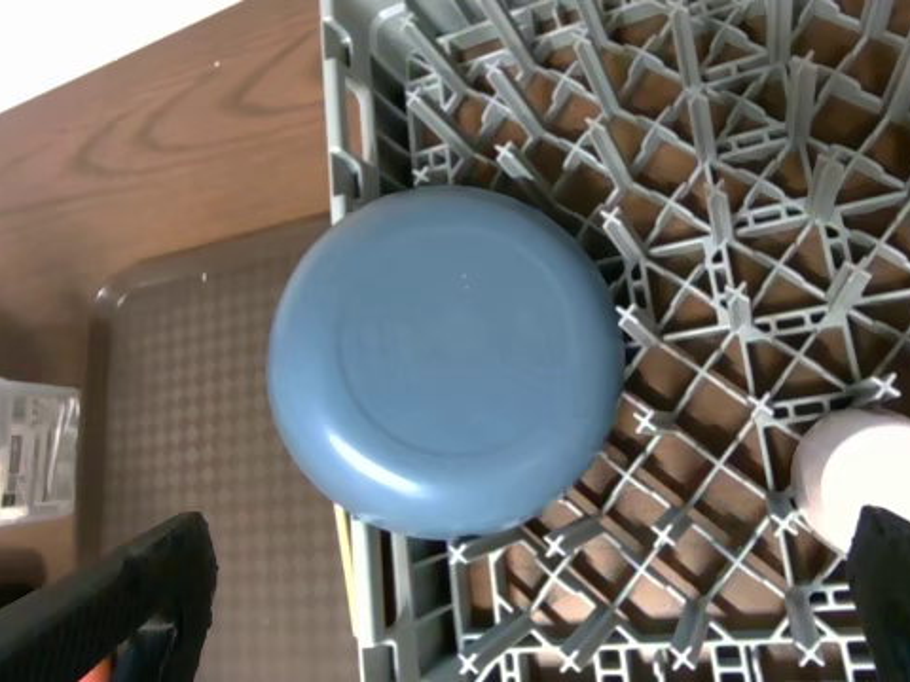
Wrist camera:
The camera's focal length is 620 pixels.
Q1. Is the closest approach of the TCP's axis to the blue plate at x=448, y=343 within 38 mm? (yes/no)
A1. No

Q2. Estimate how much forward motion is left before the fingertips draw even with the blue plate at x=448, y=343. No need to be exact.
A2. The blue plate at x=448, y=343 is 205 mm ahead.

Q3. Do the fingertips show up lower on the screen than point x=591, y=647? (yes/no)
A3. No.

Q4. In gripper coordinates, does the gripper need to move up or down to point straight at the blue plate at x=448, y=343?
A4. Move the gripper down.

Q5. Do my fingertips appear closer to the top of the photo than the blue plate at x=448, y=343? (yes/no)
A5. No.

